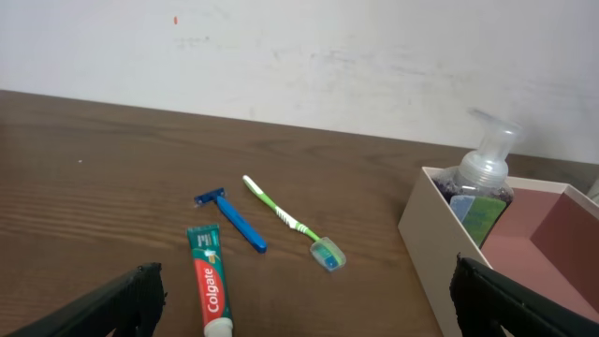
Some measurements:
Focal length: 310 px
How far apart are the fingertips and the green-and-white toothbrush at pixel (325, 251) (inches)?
around 9 inches

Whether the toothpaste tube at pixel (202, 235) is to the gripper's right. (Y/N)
N

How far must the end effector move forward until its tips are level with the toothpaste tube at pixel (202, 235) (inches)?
around 7 inches

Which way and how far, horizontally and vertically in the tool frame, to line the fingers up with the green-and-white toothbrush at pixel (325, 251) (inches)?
1 inch right, 6 inches down

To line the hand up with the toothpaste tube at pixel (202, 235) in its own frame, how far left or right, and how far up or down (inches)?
4 inches left, 5 inches down

